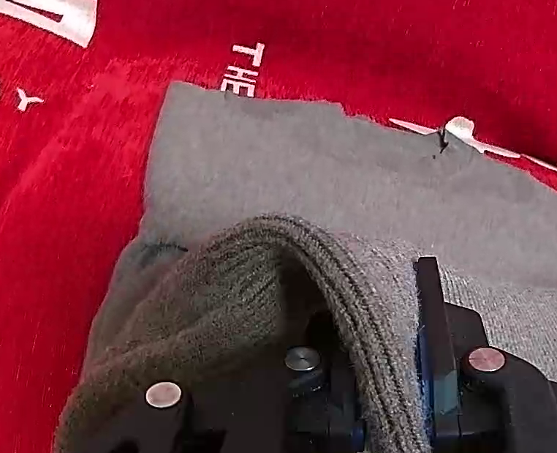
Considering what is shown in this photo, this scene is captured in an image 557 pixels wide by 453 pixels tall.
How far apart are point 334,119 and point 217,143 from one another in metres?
0.125

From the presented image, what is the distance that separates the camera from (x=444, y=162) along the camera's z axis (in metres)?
0.408

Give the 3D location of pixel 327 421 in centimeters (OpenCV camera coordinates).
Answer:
(0.7, 3.7, 7.9)

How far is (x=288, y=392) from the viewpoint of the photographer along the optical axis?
0.082m

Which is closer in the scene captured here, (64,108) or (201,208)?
(201,208)

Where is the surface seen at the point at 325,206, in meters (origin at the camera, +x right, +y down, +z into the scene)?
(0.034, -0.014, 0.324)

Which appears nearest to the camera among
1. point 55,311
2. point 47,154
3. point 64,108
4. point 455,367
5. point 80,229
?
point 455,367

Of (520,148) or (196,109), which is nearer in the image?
(196,109)

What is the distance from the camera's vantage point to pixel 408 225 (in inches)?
13.13

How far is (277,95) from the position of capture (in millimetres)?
433

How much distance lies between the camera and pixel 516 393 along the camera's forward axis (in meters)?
0.070

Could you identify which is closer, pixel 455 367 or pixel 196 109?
pixel 455 367

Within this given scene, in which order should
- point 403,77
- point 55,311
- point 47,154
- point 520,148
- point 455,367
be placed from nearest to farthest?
point 455,367, point 55,311, point 47,154, point 403,77, point 520,148

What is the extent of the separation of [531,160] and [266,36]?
356mm

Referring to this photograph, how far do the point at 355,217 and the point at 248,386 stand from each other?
0.252 m

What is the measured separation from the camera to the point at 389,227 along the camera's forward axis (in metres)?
0.328

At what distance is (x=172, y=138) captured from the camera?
1.024 feet

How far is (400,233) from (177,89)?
207mm

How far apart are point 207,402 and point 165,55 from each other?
1.383 feet

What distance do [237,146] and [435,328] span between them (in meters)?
0.263

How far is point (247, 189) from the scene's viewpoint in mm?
306

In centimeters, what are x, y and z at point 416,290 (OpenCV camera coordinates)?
(3.2, 1.6, 10.4)

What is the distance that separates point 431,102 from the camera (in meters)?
0.449
